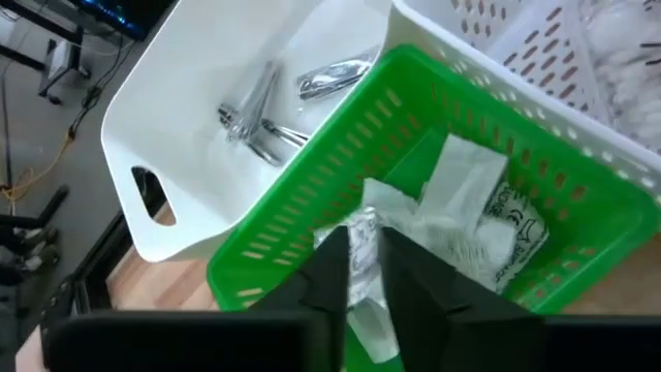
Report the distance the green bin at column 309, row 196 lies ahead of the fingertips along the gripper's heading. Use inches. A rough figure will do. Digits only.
3
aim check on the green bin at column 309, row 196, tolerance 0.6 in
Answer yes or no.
no
